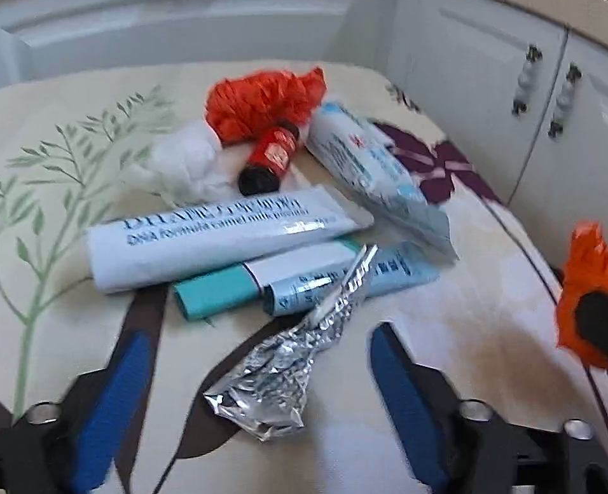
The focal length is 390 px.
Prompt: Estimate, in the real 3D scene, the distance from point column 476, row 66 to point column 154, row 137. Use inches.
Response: 23

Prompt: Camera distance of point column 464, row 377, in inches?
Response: 6

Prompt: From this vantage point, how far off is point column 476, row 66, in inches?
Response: 23

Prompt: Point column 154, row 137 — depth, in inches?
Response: 10

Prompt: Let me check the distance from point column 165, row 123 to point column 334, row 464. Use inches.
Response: 10

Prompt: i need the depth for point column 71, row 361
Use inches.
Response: 5

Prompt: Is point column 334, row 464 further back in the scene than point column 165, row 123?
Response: no

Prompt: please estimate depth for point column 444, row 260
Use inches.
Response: 8

